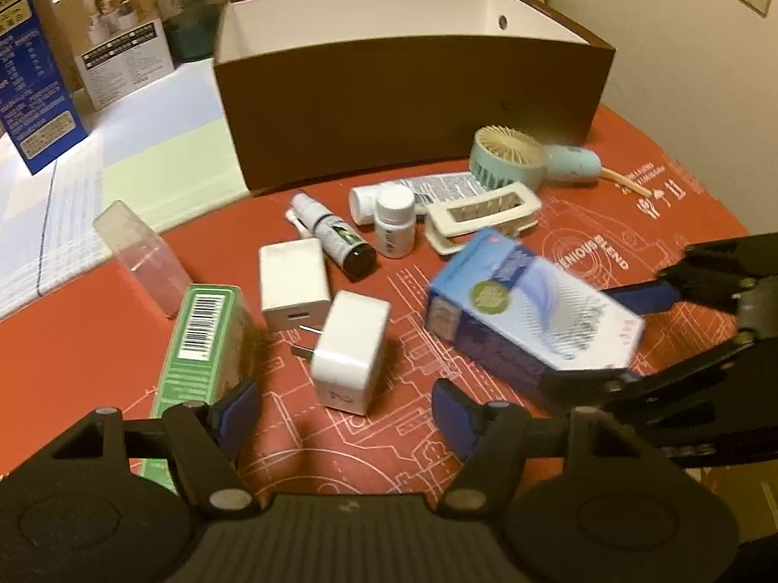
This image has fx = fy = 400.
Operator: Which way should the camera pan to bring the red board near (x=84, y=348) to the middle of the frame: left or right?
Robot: Left
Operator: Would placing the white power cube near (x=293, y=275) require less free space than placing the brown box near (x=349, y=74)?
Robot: Yes
